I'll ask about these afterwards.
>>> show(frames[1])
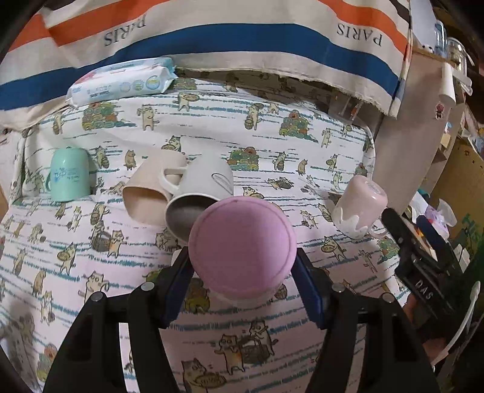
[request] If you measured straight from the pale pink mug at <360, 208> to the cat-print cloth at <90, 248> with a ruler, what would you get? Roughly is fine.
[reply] around 40 cm
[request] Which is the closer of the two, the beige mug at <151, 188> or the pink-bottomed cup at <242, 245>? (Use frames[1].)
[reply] the pink-bottomed cup
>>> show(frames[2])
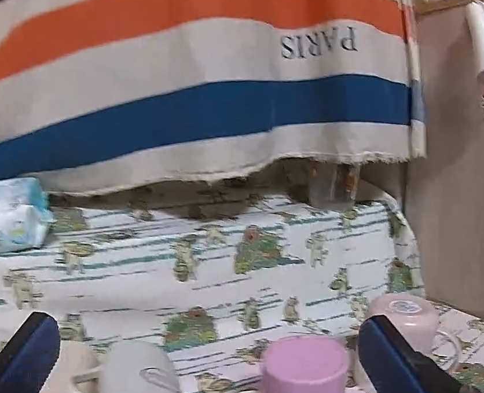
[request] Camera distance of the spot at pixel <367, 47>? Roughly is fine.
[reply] around 44 cm
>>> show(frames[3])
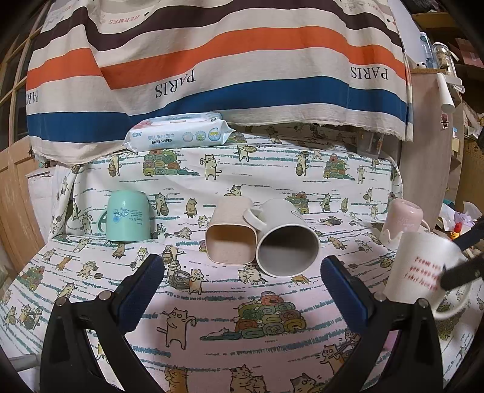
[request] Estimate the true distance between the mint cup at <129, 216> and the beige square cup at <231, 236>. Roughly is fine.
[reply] around 18 cm
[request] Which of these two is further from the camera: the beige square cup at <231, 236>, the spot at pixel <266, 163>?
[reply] the spot at pixel <266, 163>
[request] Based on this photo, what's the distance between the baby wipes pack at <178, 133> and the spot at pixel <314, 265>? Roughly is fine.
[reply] around 33 cm
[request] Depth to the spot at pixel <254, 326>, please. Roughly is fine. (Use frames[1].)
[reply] around 16 cm
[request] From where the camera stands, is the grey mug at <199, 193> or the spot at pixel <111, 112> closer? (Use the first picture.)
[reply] the grey mug at <199, 193>
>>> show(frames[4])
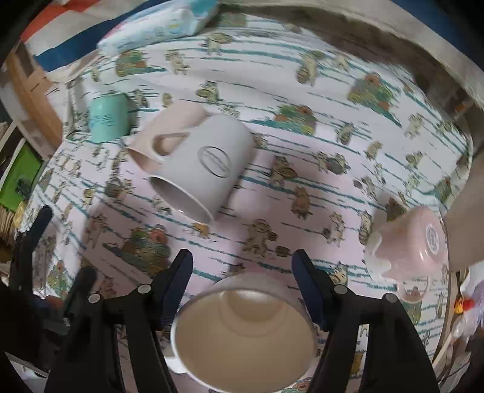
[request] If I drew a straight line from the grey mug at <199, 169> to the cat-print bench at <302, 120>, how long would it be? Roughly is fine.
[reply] around 21 cm
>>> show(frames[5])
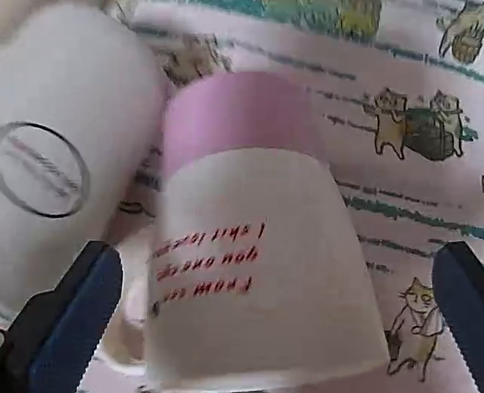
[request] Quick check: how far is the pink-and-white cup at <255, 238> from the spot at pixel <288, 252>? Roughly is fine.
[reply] around 1 cm
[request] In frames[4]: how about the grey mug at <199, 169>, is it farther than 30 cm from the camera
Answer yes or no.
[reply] no
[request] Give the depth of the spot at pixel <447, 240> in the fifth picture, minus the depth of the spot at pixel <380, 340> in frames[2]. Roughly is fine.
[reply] 12 cm
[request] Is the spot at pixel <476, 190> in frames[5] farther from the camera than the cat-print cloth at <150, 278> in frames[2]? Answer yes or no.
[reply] no
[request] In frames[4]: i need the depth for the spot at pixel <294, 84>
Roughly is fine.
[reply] around 22 cm
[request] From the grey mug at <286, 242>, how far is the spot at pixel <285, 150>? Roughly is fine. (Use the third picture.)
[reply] around 20 cm
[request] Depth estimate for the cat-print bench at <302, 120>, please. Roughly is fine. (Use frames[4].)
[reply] around 28 cm
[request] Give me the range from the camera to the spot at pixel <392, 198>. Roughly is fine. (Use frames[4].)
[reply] around 25 cm
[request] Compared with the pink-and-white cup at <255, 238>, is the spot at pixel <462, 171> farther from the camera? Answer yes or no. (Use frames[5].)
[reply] yes
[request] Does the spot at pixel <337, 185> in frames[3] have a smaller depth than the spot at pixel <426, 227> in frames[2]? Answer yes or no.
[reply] yes
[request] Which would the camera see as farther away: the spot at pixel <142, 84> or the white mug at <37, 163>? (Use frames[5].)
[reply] the spot at pixel <142, 84>
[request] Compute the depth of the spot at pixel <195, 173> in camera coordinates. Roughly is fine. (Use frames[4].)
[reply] around 16 cm
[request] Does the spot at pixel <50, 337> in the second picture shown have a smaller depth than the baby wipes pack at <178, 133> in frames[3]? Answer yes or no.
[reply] yes
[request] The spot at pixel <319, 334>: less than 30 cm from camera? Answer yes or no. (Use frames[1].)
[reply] yes
